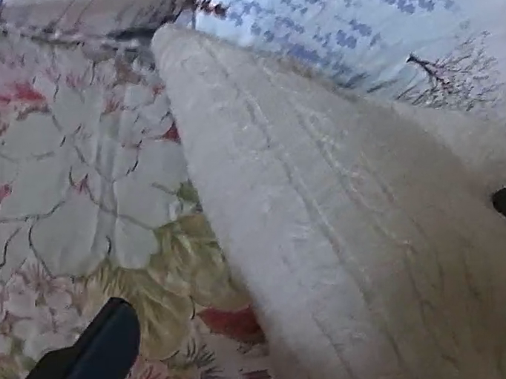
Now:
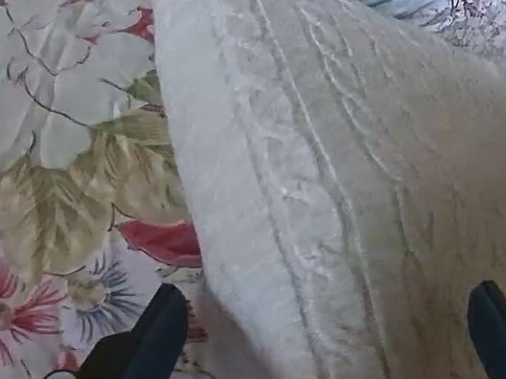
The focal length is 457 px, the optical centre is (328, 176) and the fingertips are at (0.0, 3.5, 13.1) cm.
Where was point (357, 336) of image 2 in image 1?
[395, 377]
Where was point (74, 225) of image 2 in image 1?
[162, 317]
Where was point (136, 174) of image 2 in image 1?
[202, 269]
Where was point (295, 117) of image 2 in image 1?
[311, 216]
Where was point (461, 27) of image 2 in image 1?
[440, 104]
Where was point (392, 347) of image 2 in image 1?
out of view
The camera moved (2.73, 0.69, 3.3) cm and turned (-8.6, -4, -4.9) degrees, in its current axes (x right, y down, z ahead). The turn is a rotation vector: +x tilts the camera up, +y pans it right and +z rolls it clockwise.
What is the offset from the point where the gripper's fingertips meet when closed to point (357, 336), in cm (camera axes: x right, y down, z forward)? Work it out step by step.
In image 1: (395, 377)
Lens distortion: too large to triangulate
Estimated depth ~ 11.1 cm
Right of the camera ~ 0.7 cm
Down from the camera ~ 4.1 cm
Offset = (right, down, depth) - fingertips = (0.7, 4.1, 11.1) - (0.0, 3.5, 13.1) = (0.7, 0.6, -2.0) cm
Between the fingers? yes
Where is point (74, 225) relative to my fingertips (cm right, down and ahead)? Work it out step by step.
In image 1: (162, 317)
Lens distortion: too large to triangulate
Estimated depth ~ 12.5 cm
Right of the camera ~ -7.9 cm
Down from the camera ~ 1.5 cm
Offset = (right, down, depth) - fingertips = (-7.9, 1.5, 12.5) - (0.0, 3.5, 13.1) = (-7.9, -2.0, -0.6) cm
Between the fingers? no
